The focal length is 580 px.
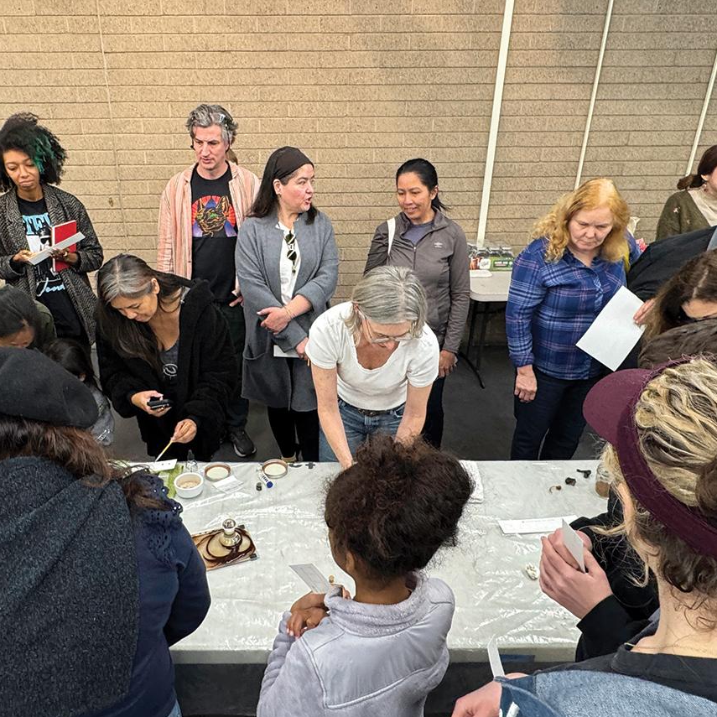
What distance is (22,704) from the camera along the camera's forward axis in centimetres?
89

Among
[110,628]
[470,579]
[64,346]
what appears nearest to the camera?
[110,628]

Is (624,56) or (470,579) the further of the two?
(624,56)

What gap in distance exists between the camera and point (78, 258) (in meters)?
3.10

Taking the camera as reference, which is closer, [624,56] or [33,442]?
[33,442]

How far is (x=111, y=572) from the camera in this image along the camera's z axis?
37.4 inches

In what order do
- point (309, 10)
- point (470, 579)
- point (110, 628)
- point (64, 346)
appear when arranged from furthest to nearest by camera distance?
1. point (309, 10)
2. point (64, 346)
3. point (470, 579)
4. point (110, 628)

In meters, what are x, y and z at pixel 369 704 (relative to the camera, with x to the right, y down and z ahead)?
(0.02, 0.65, 1.06)

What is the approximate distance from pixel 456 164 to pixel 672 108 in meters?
1.56

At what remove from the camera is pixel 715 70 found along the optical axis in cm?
417

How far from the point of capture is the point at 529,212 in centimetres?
460

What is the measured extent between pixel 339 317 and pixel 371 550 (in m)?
1.13

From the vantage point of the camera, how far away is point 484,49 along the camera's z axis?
13.5 ft

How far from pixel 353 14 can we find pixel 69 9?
1.86 meters

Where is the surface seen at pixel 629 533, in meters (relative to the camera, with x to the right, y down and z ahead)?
(0.35, 0.23, 0.73)

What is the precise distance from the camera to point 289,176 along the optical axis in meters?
2.72

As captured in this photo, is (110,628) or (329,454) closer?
(110,628)

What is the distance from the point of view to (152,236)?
4519 millimetres

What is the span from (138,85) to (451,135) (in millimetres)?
2223

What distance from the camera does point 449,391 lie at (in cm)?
434

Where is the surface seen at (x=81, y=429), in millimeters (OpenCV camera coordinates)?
(-526, 137, 1088)

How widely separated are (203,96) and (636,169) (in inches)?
126

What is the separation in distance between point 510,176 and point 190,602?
4.06m
